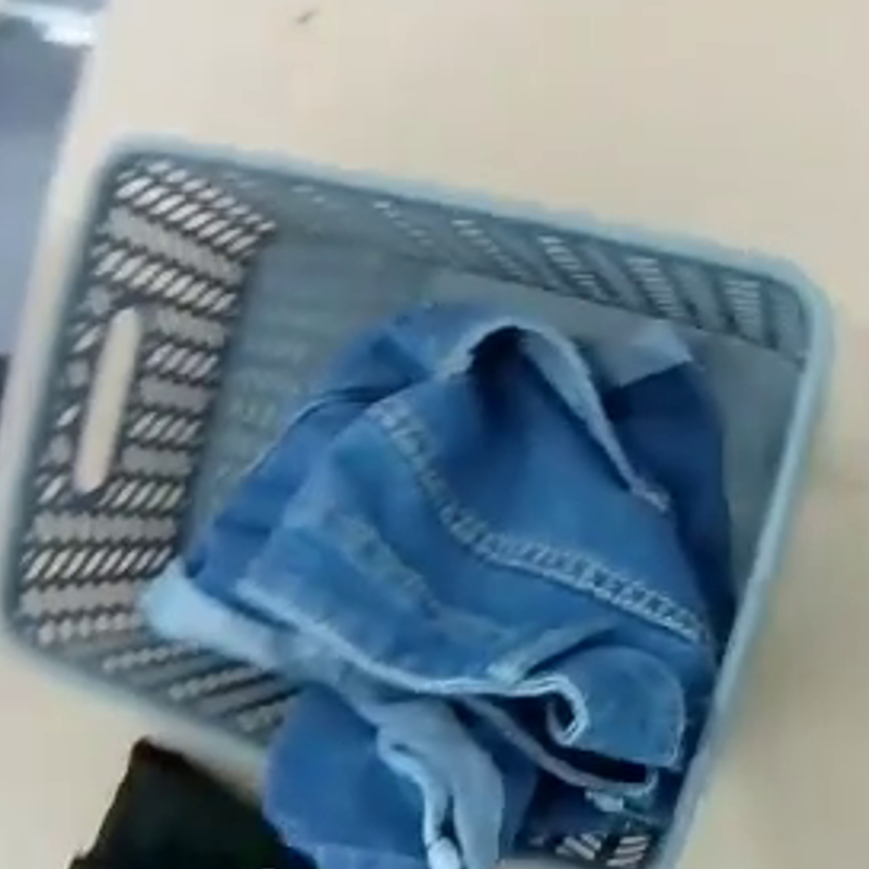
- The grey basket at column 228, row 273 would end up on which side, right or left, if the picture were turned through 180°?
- Right
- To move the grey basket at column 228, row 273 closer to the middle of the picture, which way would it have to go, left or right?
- Right
